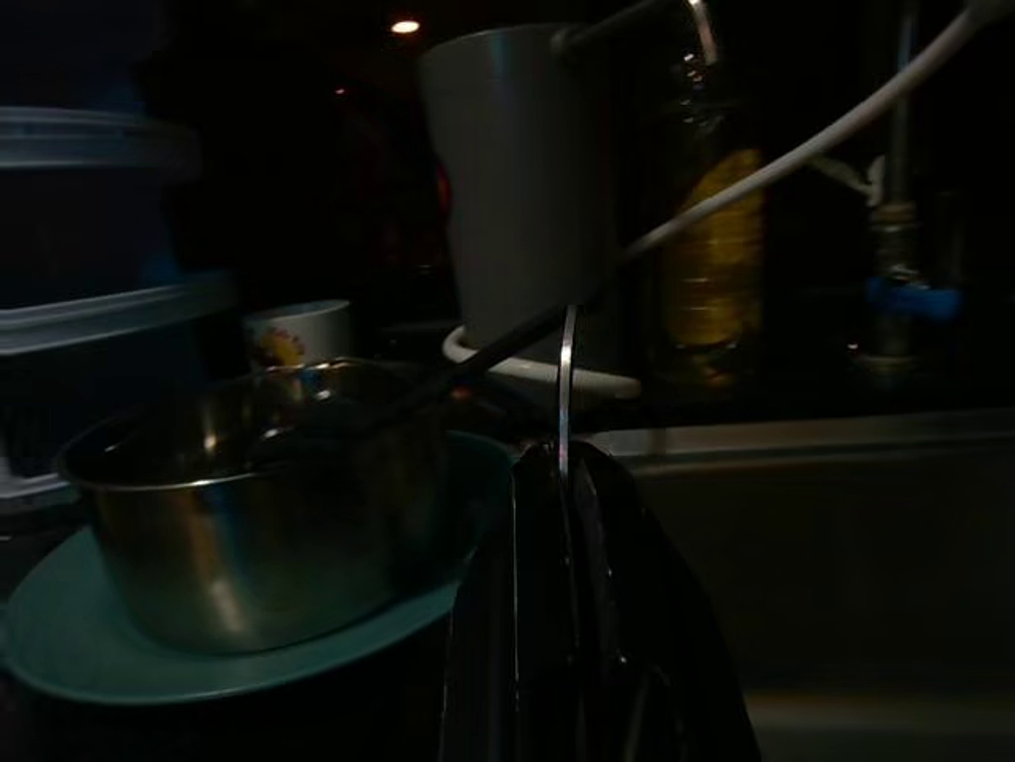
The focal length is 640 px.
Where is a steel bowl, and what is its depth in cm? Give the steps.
Position in the image: (233, 556)
Edge pixels: (106, 561), (442, 454)
Span in the image = sqrt((442 - 106)^2 + (561 - 454)^2) = 353 px
True span: about 12.5 cm
Distance = focal length * true span / span in the image = 640 * 12.5 / 353 = 22.7 cm
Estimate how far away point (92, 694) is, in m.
0.19
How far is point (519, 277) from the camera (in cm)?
40.9
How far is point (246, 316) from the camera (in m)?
0.51
